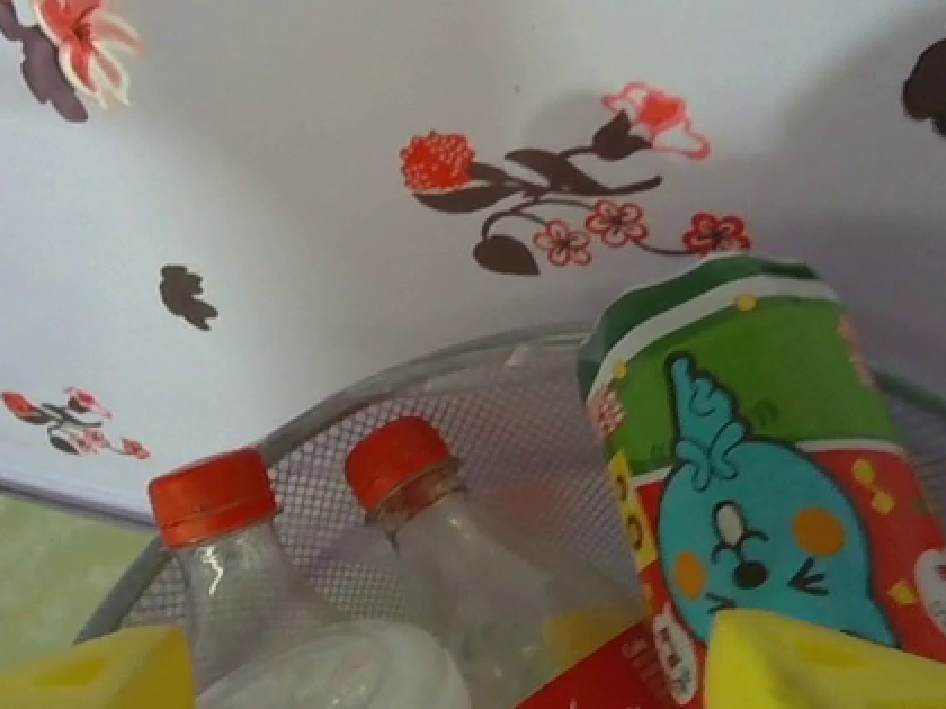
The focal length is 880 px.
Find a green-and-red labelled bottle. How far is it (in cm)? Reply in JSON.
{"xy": [764, 449], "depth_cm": 17.0}
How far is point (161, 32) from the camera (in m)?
0.316
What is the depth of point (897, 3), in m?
0.218
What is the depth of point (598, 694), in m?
0.190
